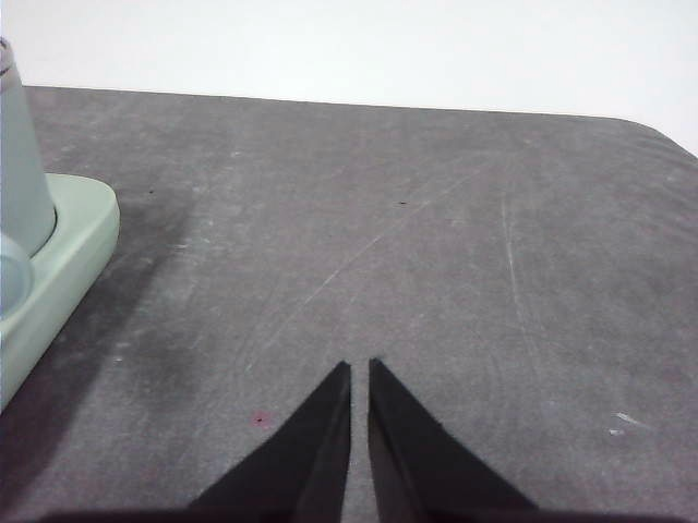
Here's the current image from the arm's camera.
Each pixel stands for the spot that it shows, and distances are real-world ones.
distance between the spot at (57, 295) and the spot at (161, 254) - 11.6 centimetres
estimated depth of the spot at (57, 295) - 24.8 centimetres
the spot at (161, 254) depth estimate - 36.1 centimetres
